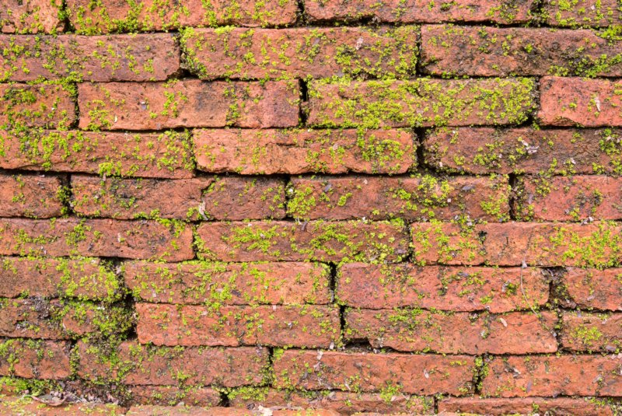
The red brick seen at (300, 52) and pixel (329, 40): distance? Roughly is fine. Say it as you would aloud. Thirty millimetres
Pixel (263, 131) and pixel (257, 272): distance? Roughly is fine. Say it as you would aloud. One hundred forty-six millimetres
Tell me the distance from the viewpoint to pixel (49, 316). Roughly is fine. Say it as you would aloud. Five hundred forty-three millimetres
Estimate how far from the lens the red brick seen at (300, 52) is. Roughly is fine. Say it as you would aloud. Four hundred eighty-seven millimetres
Along the viewing direction, how far away is pixel (263, 131)? Roughly is fine. Say it as you would aloud. Five hundred one millimetres
distance camera pixel (329, 40)
Roughly is fine. Say it as you would aloud. Four hundred eighty-five millimetres
please estimate depth for pixel (257, 272)
Roughly is fine. Say it as you would aloud. Five hundred twenty-three millimetres
